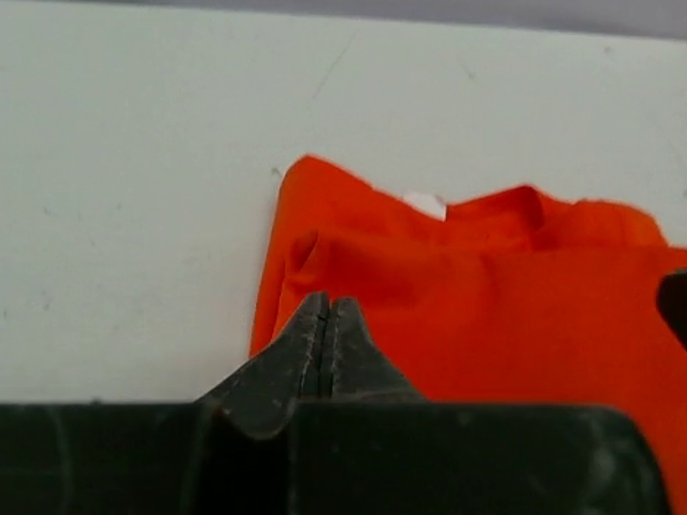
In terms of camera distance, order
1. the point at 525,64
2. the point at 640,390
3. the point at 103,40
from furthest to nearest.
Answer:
1. the point at 525,64
2. the point at 103,40
3. the point at 640,390

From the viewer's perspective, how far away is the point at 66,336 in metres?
0.269

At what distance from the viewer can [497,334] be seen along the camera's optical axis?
0.264 m

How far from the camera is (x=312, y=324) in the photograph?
12.2 centimetres

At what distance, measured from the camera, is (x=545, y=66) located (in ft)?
1.433

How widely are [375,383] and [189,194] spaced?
260mm

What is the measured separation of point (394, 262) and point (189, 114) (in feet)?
0.596

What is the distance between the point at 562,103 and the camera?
1.349 ft

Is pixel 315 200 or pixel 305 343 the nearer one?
pixel 305 343

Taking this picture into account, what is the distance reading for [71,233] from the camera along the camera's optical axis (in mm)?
303

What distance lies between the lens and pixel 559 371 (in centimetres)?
25.2

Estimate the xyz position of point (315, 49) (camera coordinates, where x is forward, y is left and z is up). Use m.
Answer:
(0.418, 0.020, 0.152)

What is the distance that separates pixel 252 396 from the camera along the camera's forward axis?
0.085 m

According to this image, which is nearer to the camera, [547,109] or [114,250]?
[114,250]

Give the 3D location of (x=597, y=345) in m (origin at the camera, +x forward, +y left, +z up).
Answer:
(0.258, -0.115, -0.039)

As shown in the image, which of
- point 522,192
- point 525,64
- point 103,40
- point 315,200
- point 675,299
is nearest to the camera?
point 675,299

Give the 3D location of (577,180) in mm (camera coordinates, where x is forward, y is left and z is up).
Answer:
(366, -150, 50)

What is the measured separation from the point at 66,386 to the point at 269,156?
170 millimetres

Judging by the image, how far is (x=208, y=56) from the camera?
1.313ft

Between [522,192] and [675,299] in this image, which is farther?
[522,192]

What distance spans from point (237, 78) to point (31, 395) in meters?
0.237

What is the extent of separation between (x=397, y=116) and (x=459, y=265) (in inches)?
5.63

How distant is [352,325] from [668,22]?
498 mm
